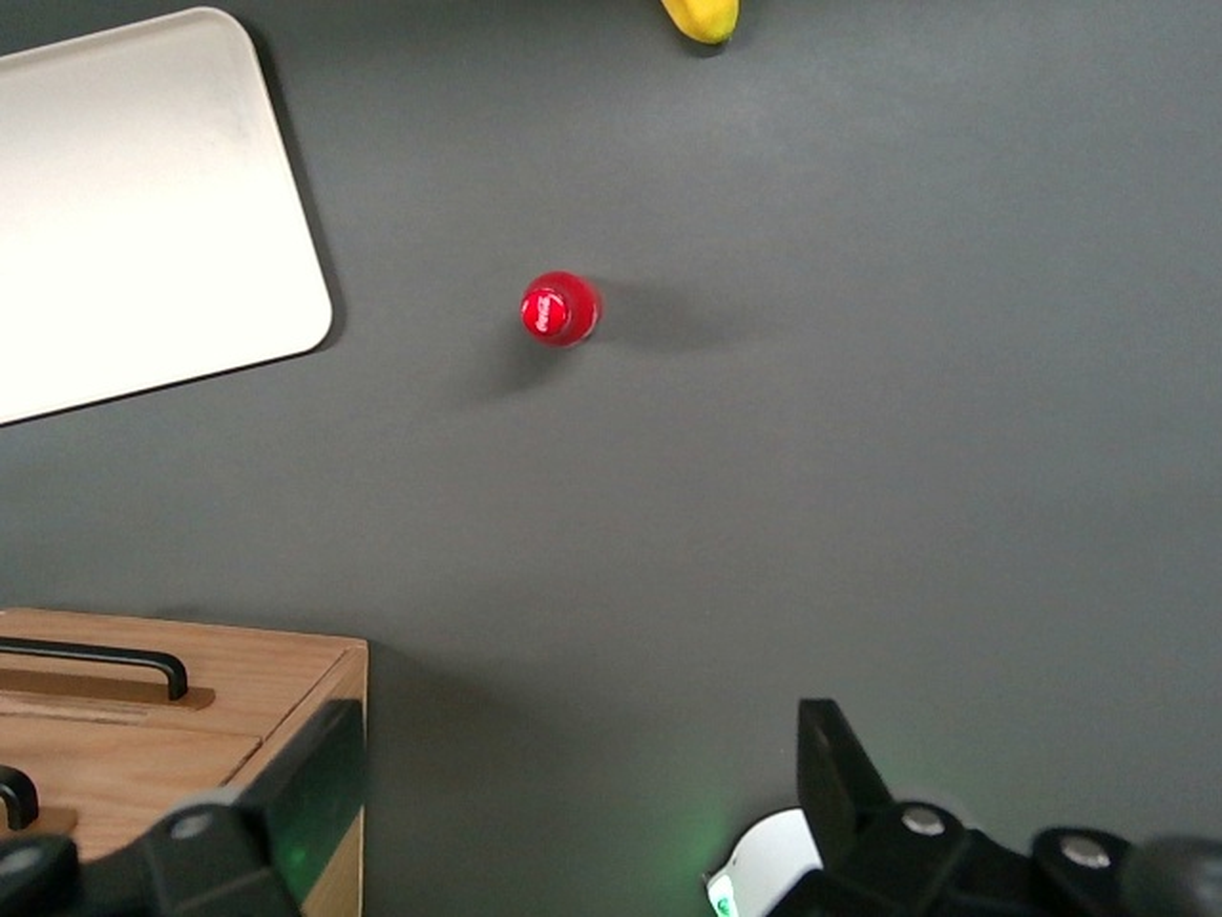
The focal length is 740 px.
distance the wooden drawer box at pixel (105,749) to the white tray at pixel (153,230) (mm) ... 400
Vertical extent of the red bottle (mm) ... 189
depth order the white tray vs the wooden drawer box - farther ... white tray
